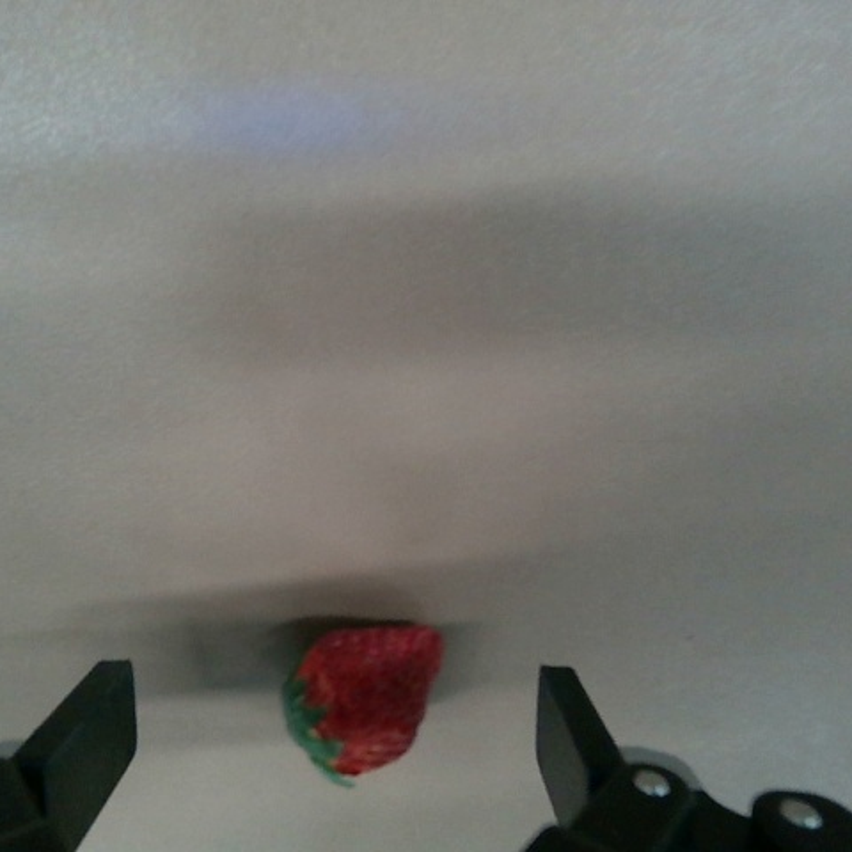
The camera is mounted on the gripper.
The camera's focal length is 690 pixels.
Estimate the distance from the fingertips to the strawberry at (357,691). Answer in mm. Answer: ~15 millimeters
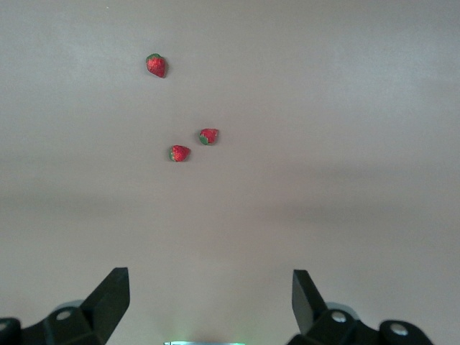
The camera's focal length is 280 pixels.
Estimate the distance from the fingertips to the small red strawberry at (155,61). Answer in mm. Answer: ~422 millimeters
